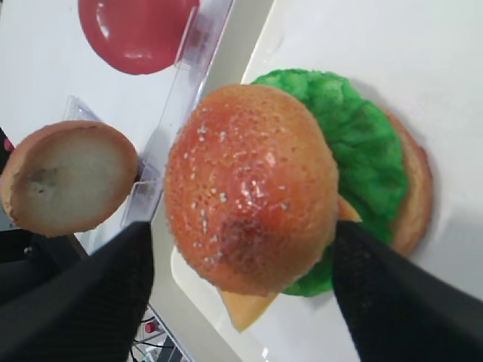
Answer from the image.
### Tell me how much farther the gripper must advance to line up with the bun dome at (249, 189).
0.7 cm.

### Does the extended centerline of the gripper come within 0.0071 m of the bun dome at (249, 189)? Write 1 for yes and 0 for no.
0

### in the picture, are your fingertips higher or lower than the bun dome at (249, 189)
Lower.

